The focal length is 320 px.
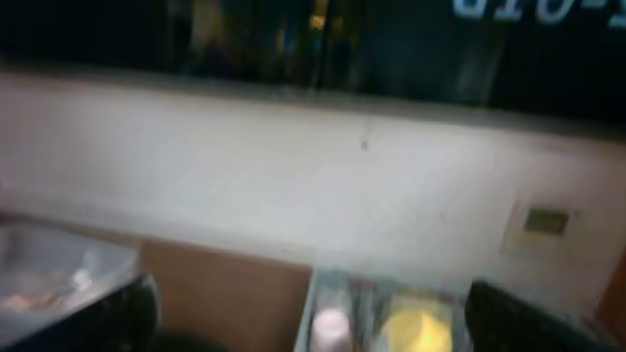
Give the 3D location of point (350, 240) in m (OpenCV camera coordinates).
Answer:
(0.095, 0.164, 0.816)

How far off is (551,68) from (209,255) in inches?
32.23

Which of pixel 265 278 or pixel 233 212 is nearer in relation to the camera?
pixel 265 278

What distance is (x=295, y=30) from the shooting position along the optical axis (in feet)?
2.12

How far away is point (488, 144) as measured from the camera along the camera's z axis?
2.232 ft

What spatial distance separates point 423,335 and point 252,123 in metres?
0.55

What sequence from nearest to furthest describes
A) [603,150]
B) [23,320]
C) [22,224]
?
[23,320] → [603,150] → [22,224]

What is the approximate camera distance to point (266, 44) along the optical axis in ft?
2.19

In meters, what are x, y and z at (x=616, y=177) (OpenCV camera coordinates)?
(0.618, 0.003, 0.653)

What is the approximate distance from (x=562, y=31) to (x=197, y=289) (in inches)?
33.53

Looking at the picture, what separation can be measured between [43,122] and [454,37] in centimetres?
103.9

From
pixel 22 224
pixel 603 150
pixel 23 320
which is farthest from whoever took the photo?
pixel 22 224

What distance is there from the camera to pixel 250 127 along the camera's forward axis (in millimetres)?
762

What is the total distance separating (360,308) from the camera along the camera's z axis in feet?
1.98

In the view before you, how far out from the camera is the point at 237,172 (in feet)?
2.65

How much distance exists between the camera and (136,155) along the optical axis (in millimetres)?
842

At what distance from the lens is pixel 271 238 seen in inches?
33.61

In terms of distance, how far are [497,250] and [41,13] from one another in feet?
3.90

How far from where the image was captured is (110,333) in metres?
0.07

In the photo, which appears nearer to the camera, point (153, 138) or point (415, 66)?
point (415, 66)

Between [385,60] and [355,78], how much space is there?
0.07 m

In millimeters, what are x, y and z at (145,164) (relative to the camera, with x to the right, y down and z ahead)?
(-444, -30, 845)

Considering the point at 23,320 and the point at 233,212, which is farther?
the point at 233,212
